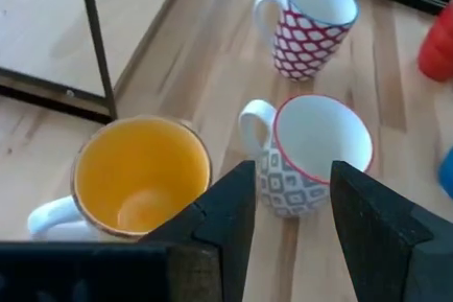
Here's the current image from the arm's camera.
Q: When the red-rimmed mug at (317, 130) is dragged toward the photo's centre, which side of it leads, right or left?
A: Left
Q: In a mirror-image copy of this photo, is the handle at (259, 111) to the left or right of the orange mug at (141, 177)?
A: Left
Q: If someone pokes the right side of the handle from the camera's perspective, does it slide farther or closer with respect to the orange mug at (141, 177)?
A: Closer
Q: To tow the red-patterned mug at (317, 4) further from the centre of the photo, which side of it should the rope be tied to, left or right?
A: Right
